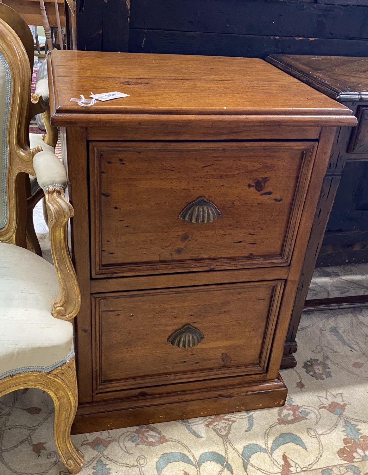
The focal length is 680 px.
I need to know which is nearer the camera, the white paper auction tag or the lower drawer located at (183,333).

The white paper auction tag.

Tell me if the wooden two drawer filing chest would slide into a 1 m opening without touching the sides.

Yep.

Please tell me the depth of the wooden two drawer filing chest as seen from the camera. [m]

1.40 m.

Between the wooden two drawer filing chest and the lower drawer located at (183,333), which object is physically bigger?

The wooden two drawer filing chest.

